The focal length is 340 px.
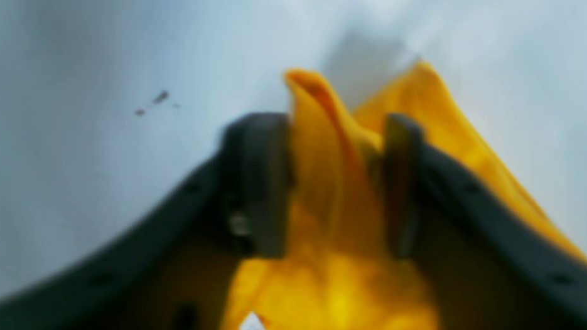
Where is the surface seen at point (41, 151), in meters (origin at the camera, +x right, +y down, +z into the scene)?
(-0.162, -0.009, 0.242)

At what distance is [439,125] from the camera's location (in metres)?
0.170

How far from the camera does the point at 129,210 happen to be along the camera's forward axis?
0.228 meters

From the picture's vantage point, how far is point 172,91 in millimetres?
219

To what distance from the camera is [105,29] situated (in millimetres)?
230

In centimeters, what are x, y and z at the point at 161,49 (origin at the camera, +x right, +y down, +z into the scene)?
(-8.0, -7.1, 22.1)

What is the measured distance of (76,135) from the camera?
235mm

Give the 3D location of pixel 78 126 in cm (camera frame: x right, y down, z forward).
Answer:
(-13.5, -2.5, 23.5)

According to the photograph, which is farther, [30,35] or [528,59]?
[30,35]

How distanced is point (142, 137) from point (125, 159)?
0.018 metres

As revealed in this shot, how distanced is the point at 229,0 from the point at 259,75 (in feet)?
0.167

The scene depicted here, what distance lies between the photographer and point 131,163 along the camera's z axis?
0.226 meters

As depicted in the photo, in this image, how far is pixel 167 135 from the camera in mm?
220

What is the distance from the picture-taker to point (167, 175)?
22.0 centimetres

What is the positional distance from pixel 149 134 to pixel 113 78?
0.141 feet

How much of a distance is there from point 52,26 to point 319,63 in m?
0.179

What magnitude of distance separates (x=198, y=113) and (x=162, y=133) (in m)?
0.026

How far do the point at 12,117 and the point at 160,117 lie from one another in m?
0.107

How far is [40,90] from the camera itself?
24.1cm
